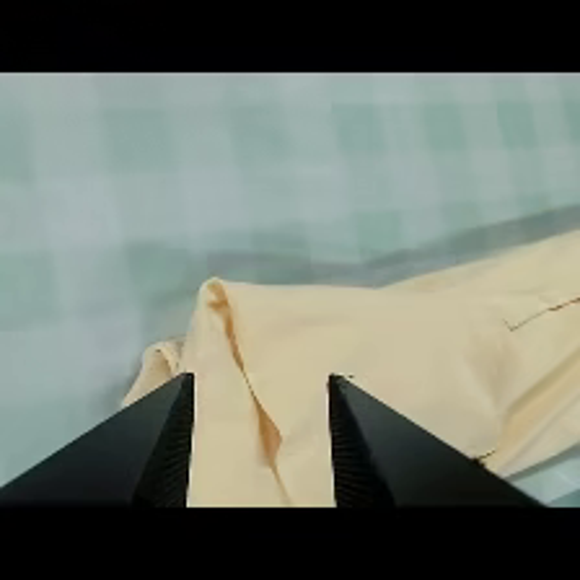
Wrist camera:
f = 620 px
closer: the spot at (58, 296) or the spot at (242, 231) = The spot at (58, 296).
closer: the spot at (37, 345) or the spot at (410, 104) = The spot at (37, 345).
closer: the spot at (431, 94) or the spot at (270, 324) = The spot at (270, 324).
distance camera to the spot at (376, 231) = 42 cm.
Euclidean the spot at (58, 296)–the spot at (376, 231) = 21 cm.
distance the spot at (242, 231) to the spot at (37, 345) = 13 cm.
